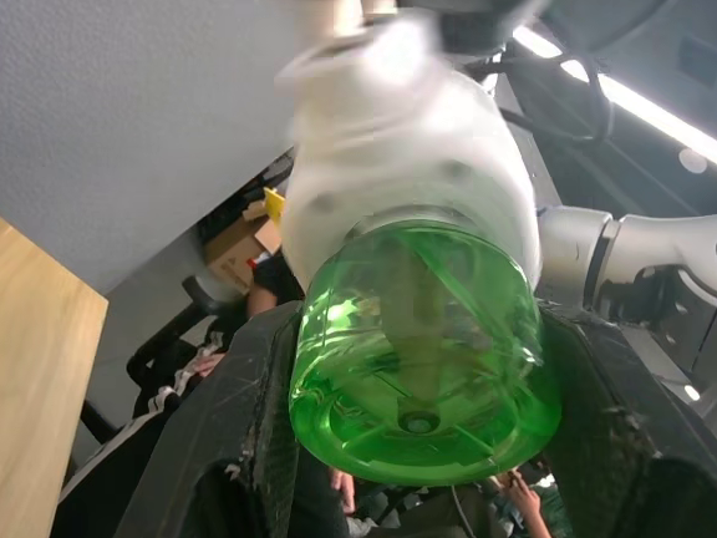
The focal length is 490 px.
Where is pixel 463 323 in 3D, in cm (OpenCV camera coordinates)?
(1.6, 0.8, 7.2)

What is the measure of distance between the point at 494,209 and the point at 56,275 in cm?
42.6

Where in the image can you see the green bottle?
[425,353]

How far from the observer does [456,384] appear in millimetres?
72

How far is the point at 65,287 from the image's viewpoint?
41.7 centimetres

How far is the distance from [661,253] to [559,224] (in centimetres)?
5.3

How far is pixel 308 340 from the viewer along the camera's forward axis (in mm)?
78

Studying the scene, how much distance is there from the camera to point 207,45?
62.3 cm

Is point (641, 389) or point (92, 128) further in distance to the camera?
point (92, 128)

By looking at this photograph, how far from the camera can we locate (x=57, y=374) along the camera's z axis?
0.344m

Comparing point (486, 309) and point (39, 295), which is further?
point (39, 295)

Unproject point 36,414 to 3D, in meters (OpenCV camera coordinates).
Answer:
(-0.198, 0.089, 0.304)

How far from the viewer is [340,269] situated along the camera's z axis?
8.8cm

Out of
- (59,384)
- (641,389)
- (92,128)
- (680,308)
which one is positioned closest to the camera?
(641,389)

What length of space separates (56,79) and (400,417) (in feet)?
2.085

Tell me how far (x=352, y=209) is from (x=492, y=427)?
5.0 cm

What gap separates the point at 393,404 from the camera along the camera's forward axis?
74 mm

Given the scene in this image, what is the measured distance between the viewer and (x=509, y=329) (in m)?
0.074
